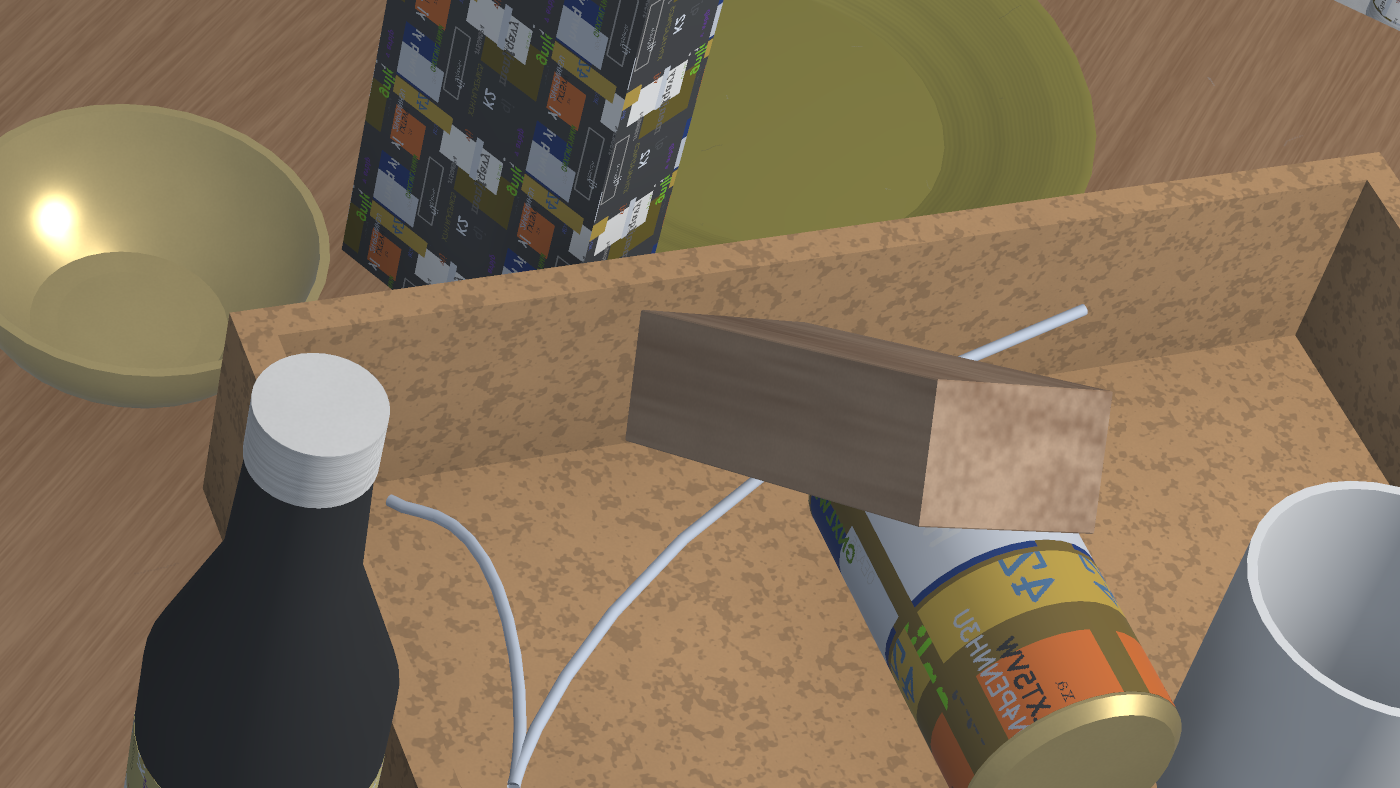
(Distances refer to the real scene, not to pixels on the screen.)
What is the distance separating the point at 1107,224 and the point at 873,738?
0.593 ft

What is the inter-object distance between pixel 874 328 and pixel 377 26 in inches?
8.59

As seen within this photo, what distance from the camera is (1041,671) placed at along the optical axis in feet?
3.252

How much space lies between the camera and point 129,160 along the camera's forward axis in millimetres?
1114

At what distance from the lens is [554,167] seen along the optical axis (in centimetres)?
105.3

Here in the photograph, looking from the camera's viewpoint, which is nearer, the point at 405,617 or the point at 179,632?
the point at 179,632

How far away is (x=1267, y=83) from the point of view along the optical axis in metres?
1.289

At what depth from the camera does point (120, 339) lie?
3.587ft

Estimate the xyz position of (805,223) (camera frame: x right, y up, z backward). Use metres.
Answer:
(0.034, 0.056, -1.187)

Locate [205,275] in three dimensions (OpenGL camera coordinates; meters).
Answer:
(-0.151, 0.036, -1.116)

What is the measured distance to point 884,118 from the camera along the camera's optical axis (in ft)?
4.035

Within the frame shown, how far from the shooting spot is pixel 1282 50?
4.277 ft

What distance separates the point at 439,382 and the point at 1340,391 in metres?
0.310

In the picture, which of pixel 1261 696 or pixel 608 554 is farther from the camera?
pixel 608 554

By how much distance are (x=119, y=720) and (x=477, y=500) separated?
134mm

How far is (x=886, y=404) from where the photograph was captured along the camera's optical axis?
92.3 centimetres

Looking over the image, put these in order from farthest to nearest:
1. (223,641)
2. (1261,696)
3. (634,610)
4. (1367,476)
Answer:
(1367,476) > (634,610) > (1261,696) > (223,641)
